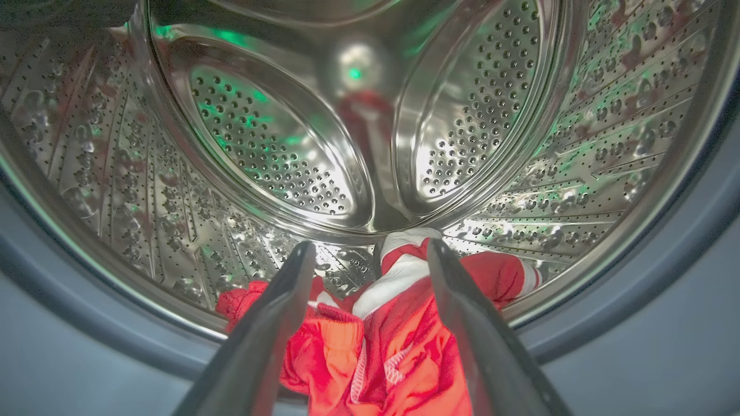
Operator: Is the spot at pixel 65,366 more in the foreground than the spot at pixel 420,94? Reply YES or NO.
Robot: YES
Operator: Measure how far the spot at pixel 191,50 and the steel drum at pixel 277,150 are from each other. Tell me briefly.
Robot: Estimated: 0.158 meters.
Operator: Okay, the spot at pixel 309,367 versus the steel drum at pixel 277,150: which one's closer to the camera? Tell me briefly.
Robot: Should be the spot at pixel 309,367.
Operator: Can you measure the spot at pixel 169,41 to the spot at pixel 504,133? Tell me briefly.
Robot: Around 0.444 meters.
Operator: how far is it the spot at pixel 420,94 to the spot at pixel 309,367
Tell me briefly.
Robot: Estimated: 0.337 meters.
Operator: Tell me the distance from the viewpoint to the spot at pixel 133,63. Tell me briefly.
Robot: Estimated at 0.309 meters.
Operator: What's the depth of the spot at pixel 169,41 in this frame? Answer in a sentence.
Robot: It's about 0.333 meters away.
